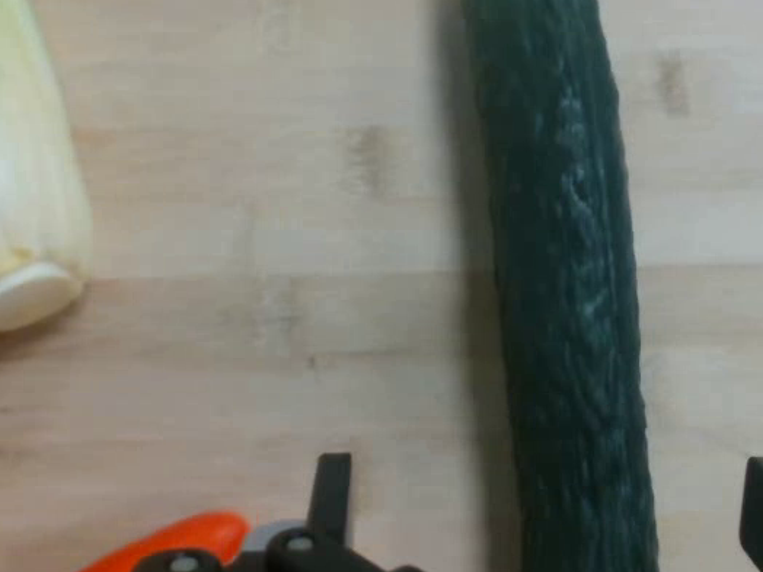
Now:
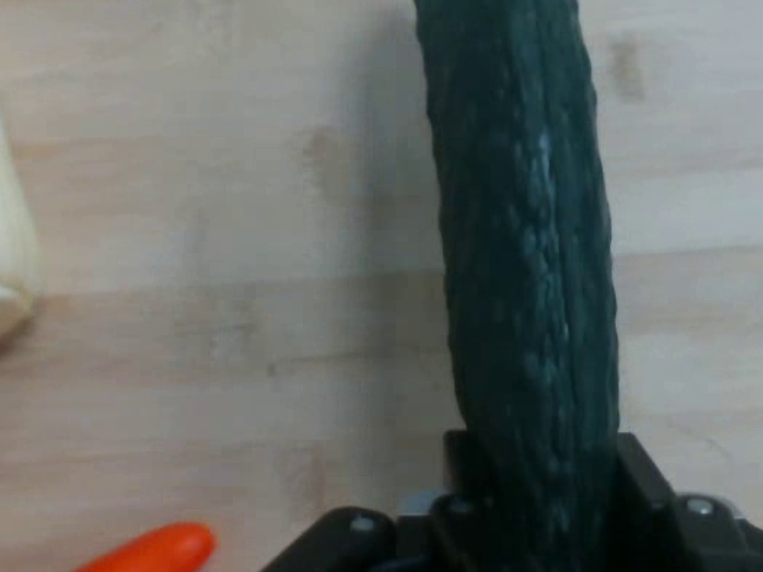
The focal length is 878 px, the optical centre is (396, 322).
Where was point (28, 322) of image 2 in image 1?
[75, 304]
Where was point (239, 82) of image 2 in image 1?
[294, 80]
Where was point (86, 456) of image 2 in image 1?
[126, 439]
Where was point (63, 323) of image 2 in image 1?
[110, 307]
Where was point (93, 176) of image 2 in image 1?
[147, 165]
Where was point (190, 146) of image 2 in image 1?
[242, 140]
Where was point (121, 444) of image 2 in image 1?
[161, 429]
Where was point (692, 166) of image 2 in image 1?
[736, 183]
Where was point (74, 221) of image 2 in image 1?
[126, 208]
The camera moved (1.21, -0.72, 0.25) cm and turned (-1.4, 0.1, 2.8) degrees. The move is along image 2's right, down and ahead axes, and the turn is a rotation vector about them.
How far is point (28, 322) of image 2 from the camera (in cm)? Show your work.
Match in image 1: (75, 304)
Lens distortion: small
Without the rotation = (75, 304) rotated by (1.4, -0.1, -2.8) degrees = (72, 298)
Disparity in x = 72 - 28 = 44 px
Pixels from centre = 72 - 396 = -324 px
Depth = (focal length * move right - pixels from centre * move ahead) / disparity = (878 * 1.21 - (-324) * 0.25) / 44 = (1062.38 - (-81)) / 44 = 1143.38 / 44 = 26.0 cm
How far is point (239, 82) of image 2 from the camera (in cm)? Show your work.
Match in image 1: (294, 80)
Lens distortion: small
Without the rotation = (294, 80) rotated by (1.4, -0.1, -2.8) degrees = (279, 62)
Disparity in x = 279 - 239 = 40 px
Pixels from centre = 279 - 396 = -117 px
Depth = (focal length * move right - pixels from centre * move ahead) / disparity = (878 * 1.21 - (-117) * 0.25) / 40 = (1062.38 - (-29.25)) / 40 = 1091.63 / 40 = 27.3 cm
